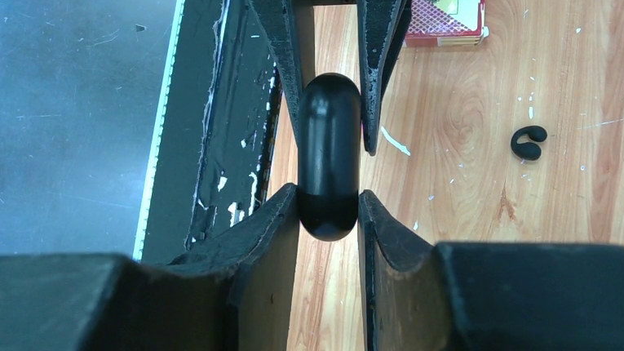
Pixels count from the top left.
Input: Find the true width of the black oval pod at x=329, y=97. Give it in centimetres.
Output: 2.3
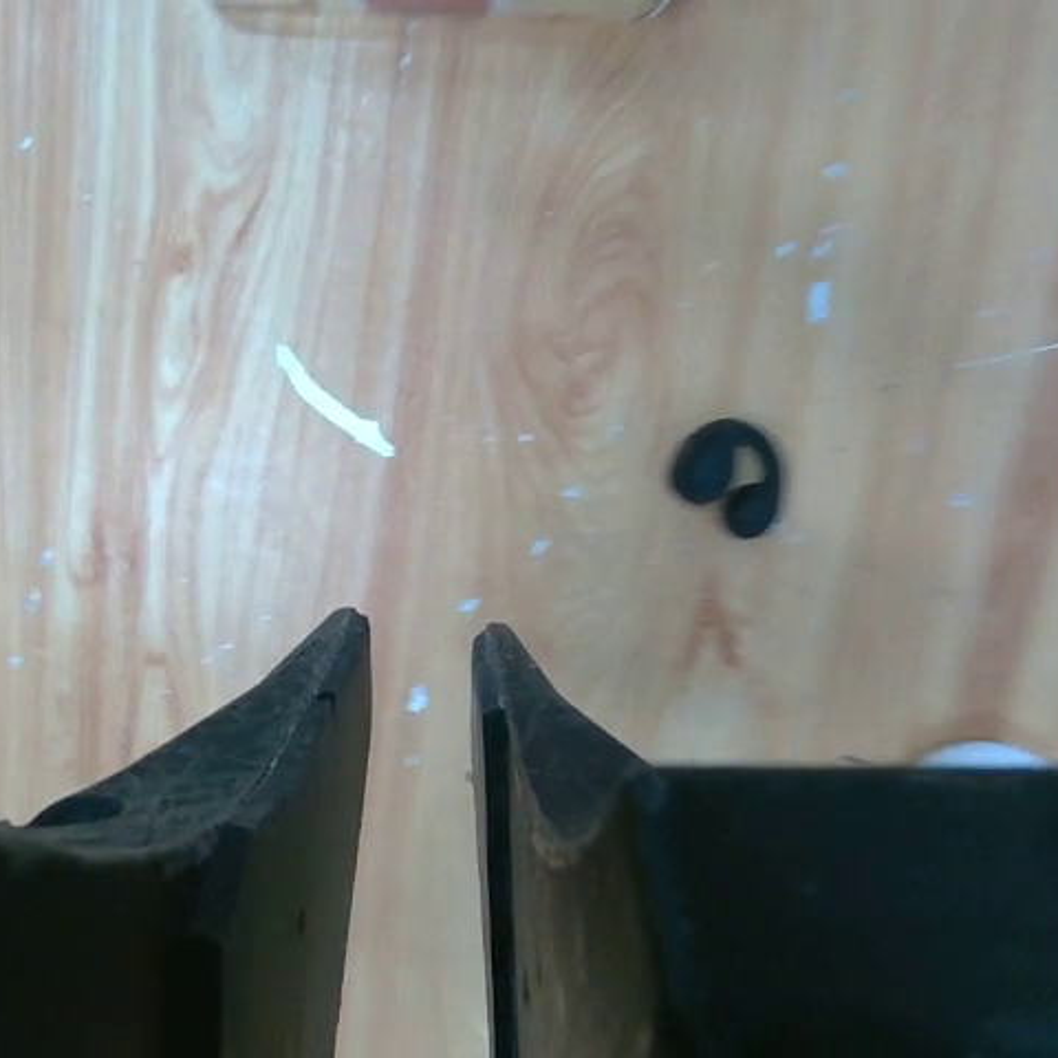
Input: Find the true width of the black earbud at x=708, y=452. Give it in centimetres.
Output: 1.8
